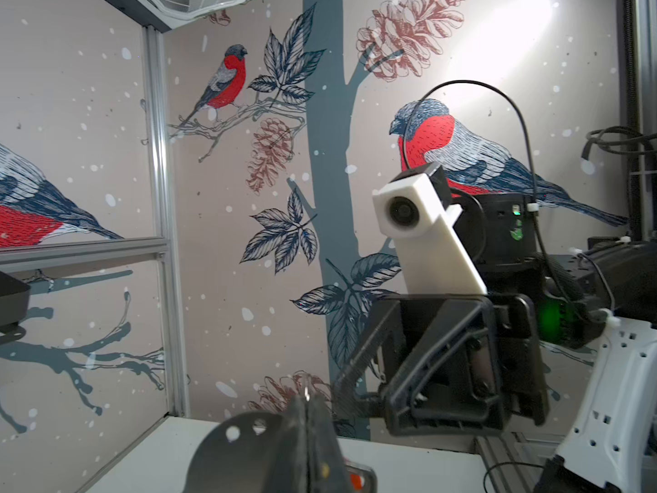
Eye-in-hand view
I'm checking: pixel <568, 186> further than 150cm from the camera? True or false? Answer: false
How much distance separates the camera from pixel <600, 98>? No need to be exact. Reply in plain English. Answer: It's roughly 60cm from the lens.
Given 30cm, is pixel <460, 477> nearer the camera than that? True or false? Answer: false
